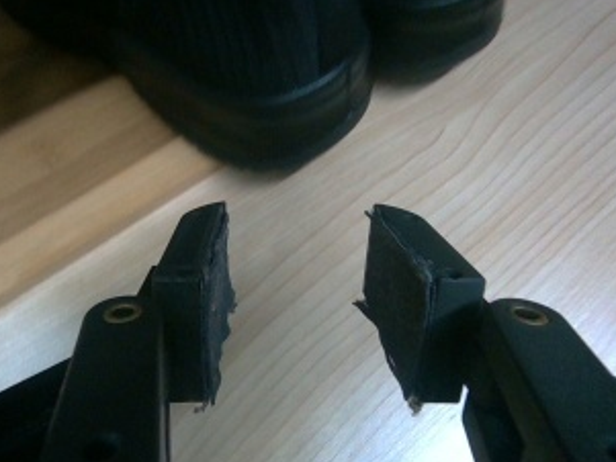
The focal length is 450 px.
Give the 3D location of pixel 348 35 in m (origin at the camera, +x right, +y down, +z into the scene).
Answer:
(0.014, -0.071, 0.164)

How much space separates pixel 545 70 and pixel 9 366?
295 mm

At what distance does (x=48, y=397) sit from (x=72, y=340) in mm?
120

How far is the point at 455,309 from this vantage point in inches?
3.12

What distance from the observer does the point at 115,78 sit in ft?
0.706

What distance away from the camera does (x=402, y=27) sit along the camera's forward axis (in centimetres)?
20.4

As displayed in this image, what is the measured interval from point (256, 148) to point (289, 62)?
3.8 centimetres

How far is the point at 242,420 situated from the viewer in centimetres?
16.6

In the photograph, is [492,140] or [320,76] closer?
[320,76]

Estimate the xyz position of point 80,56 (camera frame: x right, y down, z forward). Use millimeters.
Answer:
(-118, -91, 218)

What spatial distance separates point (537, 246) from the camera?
0.684 feet

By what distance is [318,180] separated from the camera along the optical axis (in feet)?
0.690

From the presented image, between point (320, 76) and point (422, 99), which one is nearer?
point (320, 76)

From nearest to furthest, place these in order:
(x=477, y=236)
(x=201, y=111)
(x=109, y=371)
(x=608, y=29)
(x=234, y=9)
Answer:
(x=109, y=371) → (x=234, y=9) → (x=201, y=111) → (x=477, y=236) → (x=608, y=29)

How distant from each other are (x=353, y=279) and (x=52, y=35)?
194 millimetres

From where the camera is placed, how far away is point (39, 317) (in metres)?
0.171

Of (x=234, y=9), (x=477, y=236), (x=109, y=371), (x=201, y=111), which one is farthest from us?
(x=477, y=236)

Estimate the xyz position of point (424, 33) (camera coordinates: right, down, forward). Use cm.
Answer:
(5.2, -8.9, 20.5)

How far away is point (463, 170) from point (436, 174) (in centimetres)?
1.3

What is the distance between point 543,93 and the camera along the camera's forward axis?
24.6cm

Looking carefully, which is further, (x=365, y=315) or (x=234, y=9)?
(x=365, y=315)

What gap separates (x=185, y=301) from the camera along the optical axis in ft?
0.243

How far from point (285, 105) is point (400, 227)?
87mm
